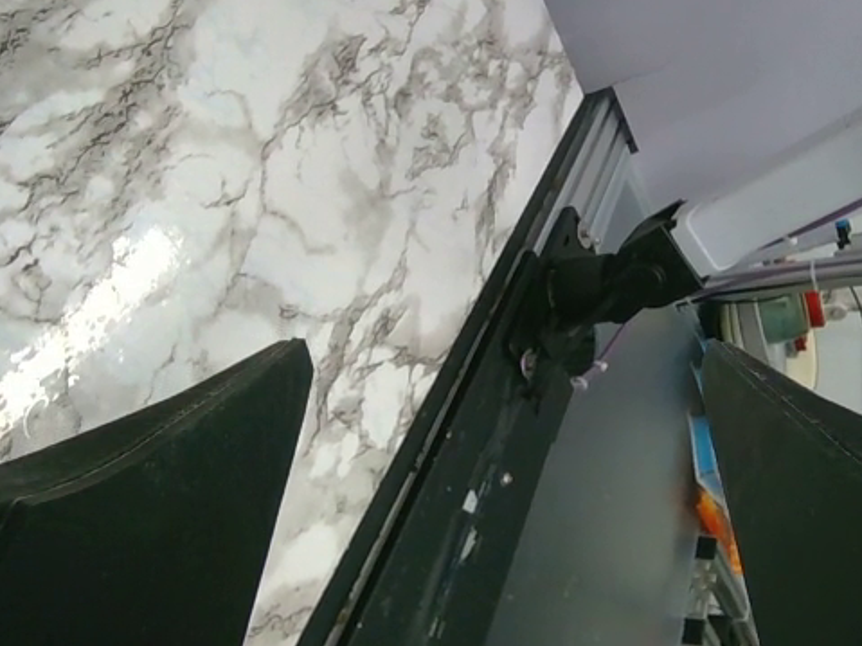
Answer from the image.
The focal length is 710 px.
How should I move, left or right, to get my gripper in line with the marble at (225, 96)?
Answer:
Left for the marble at (225, 96).
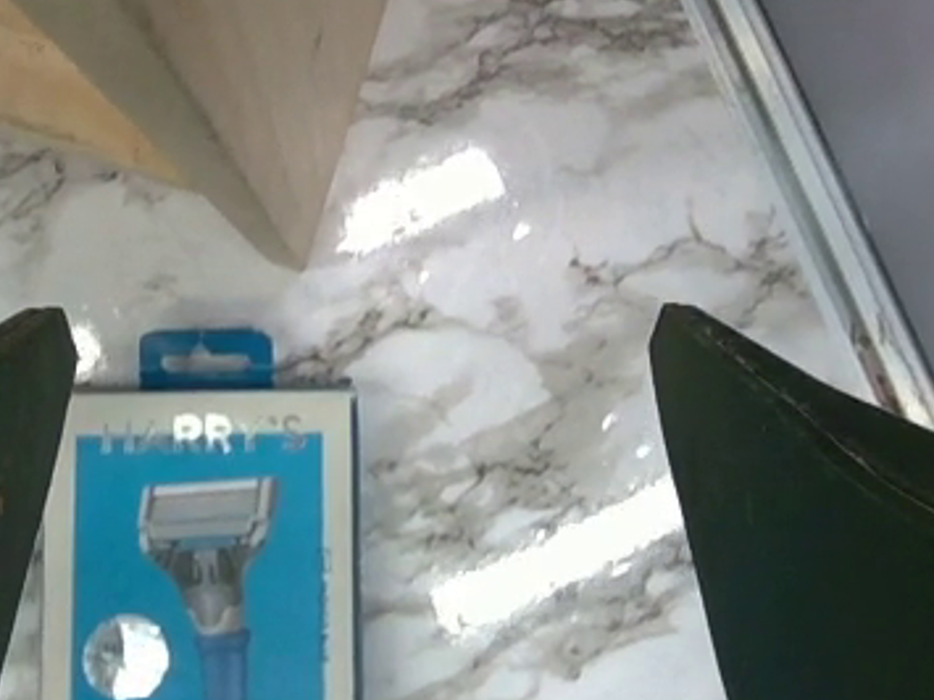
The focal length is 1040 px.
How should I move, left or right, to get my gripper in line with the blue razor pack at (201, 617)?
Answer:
Left for the blue razor pack at (201, 617).
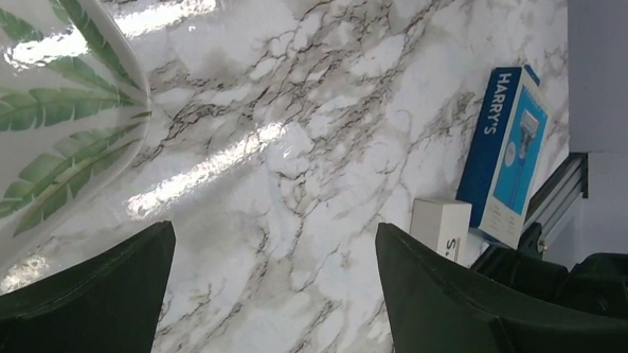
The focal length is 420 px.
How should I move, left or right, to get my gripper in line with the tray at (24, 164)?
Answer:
Left for the tray at (24, 164).
